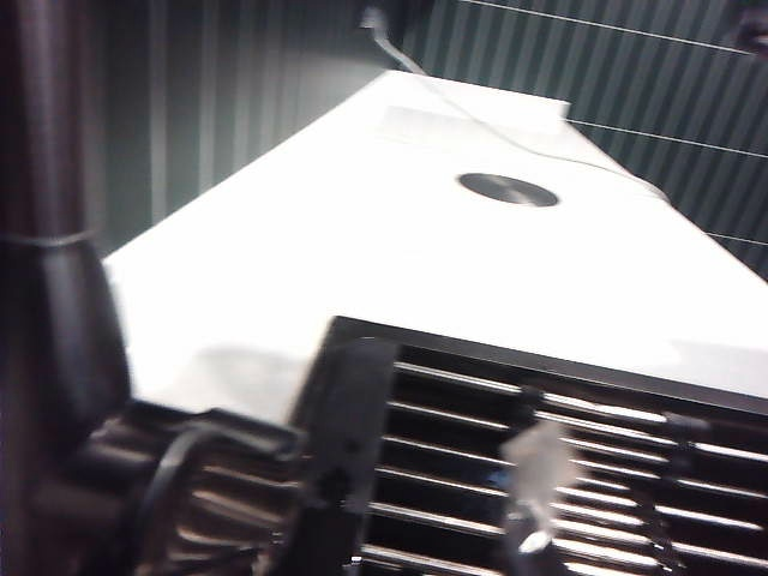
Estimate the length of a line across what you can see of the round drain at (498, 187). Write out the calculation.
Real size ≈ 15.7 cm
Edges: (458, 179), (557, 199)
Size in the image = √((557 − 458)² + (199 − 179)²) = 101 px
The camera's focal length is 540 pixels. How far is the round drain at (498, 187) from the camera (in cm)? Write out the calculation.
Depth = focal length × real size ÷ size in the image = 540 × 15.7 ÷ 101 = 83.9 cm
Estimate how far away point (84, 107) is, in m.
0.128
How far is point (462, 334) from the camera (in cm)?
42.4
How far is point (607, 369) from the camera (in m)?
0.402
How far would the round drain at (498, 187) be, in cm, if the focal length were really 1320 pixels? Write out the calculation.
Depth = focal length × real size ÷ size in the image = 1320 × 15.7 ÷ 101 = 205.2 cm
